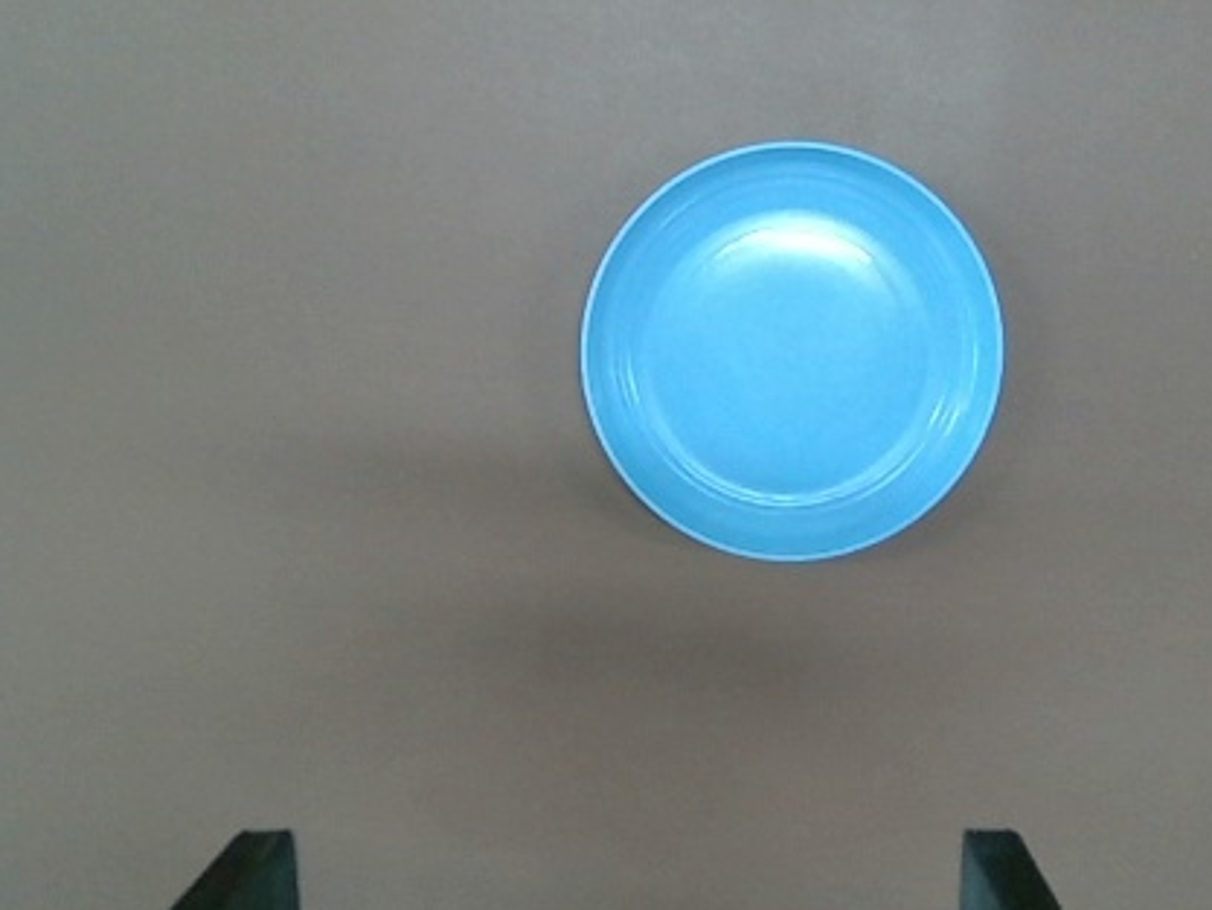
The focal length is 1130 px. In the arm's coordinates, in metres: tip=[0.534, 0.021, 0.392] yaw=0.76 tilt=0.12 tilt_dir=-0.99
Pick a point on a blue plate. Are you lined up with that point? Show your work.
Blue plate: at (794, 327)
Going straight down, the gripper lands at: (698, 396)
Gap right in the image ≈ 0.047 m
Gap up in the image ≈ 0.032 m
Image right, in the arm's axes = (cos(yaw), sin(yaw)) = (cos(0.76), sin(0.76)) = (0.725, 0.689)
Image up, in the arm's axes = (-sin(yaw), cos(yaw)) = (-0.689, 0.725)
Move = gap right × image right + gap up × image up = 0.047 × (0.725, 0.689) + 0.032 × (-0.689, 0.725) = (0.012, 0.056) m
Goal = tip + move = (0.534, 0.021) + (0.012, 0.056) = (0.546, 0.077) m
Distance to move = √(0.012² + 0.056²) = 0.057 m
Lined up (within 0.02 m)? 0.057 ≥ 0.02, so no
